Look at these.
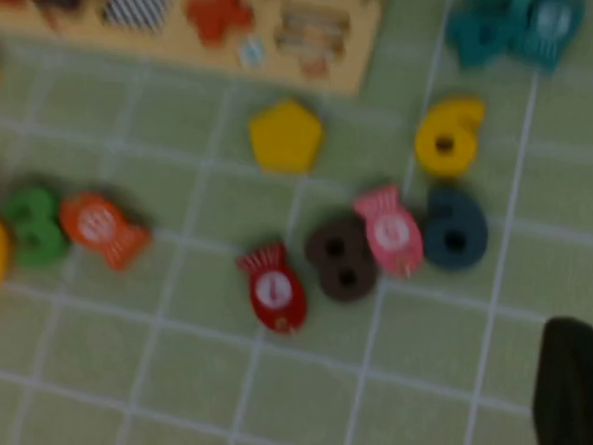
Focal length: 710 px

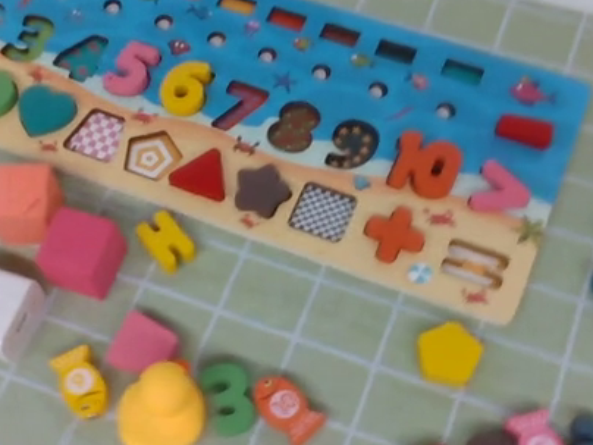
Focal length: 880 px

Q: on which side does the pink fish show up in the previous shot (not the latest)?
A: right
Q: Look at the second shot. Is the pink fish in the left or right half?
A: right
